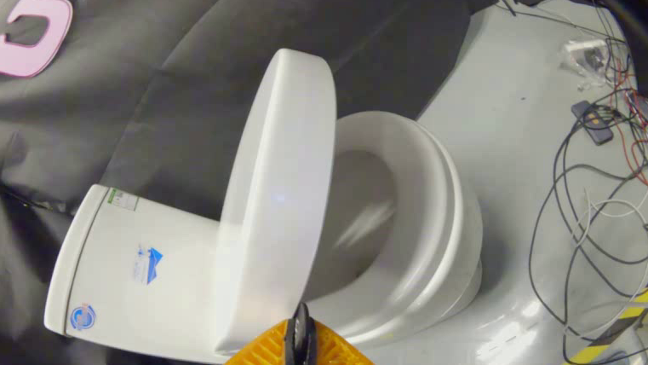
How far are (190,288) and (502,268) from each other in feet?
2.021

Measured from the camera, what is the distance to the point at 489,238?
1.716 feet

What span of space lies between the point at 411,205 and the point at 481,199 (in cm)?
44.6

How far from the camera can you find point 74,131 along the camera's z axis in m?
0.494

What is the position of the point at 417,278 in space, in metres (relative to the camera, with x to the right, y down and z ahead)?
(0.080, 0.089, 0.211)

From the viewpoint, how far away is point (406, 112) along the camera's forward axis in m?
0.814

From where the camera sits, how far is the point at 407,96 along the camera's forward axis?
784 millimetres

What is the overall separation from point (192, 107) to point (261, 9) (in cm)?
31.9

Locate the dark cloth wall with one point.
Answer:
(230, 10)

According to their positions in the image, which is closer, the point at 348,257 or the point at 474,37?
the point at 348,257

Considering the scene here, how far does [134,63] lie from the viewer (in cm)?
48.7

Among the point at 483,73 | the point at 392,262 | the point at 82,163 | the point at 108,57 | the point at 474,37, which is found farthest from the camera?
the point at 474,37

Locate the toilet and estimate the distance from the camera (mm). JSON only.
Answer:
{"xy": [434, 240], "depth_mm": 212}

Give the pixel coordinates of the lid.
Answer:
(277,198)

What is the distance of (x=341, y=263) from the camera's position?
49.1cm

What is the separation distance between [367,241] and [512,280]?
32.3 centimetres

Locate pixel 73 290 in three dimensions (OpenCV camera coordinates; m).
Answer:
(-0.388, 0.175, 0.267)

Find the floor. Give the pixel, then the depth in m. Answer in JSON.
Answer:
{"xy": [519, 112], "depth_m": 0.585}

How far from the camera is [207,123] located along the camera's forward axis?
64.1 centimetres

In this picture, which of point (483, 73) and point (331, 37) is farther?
point (483, 73)

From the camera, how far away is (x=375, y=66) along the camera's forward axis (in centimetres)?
69.7
